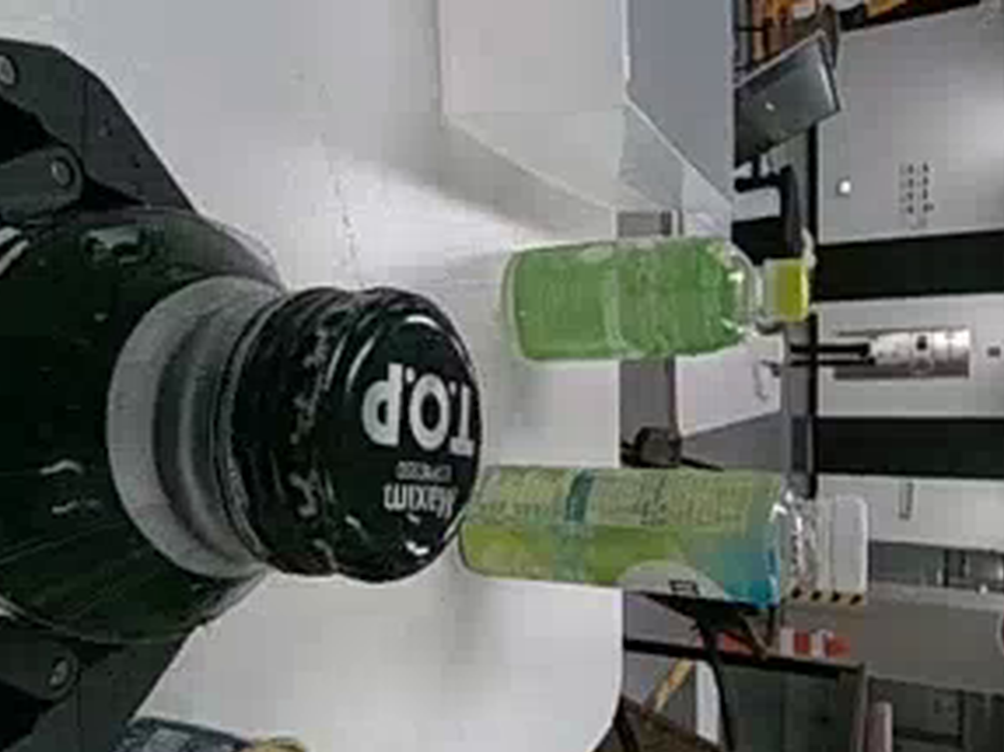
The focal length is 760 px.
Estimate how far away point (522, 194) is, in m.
0.43
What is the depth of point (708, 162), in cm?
53.7
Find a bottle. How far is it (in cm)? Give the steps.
Location: (624, 299)
Endpoints: (505, 299), (806, 299)
Apparent span = 806 − 505 = 301 px
True span ≈ 15.2 cm
Distance = focal length × true span ÷ apparent span = 760 × 15.2 ÷ 301 = 38.4 cm
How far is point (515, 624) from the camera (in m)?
0.42
